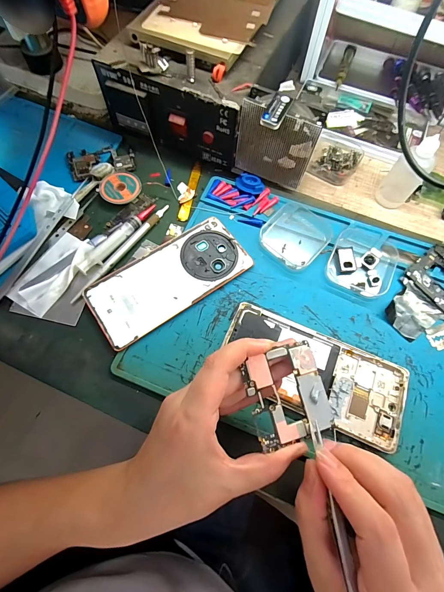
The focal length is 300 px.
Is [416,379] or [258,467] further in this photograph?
[416,379]

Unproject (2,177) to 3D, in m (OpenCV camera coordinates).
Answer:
(-0.233, -0.126, 0.313)

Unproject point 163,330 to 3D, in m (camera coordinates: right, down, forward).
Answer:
(-0.055, 0.033, 0.279)

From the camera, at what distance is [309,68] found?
406 mm

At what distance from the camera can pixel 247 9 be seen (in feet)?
1.007

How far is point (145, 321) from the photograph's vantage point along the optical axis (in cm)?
28.0

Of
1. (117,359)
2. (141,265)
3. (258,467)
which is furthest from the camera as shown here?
(141,265)

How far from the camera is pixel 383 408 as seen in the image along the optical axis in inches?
10.00

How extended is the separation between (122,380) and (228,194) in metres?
0.227

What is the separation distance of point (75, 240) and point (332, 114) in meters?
0.367

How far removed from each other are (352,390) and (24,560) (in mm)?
302

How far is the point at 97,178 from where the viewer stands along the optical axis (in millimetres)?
331

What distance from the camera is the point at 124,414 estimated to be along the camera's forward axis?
25.4 cm

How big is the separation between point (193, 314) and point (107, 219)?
14.9 centimetres

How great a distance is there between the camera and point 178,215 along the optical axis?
33.2 cm

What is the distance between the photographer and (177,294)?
0.953 feet

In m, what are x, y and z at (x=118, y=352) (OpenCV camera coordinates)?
(-0.094, 0.051, 0.269)

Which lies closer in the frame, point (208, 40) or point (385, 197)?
point (208, 40)

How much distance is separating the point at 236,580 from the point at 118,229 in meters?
0.448

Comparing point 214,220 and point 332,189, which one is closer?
point 214,220

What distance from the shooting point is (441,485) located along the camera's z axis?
23.5 cm

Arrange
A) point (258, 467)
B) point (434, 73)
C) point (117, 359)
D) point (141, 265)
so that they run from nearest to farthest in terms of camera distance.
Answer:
point (258, 467) < point (117, 359) < point (141, 265) < point (434, 73)

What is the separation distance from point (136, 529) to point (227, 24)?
0.440 metres
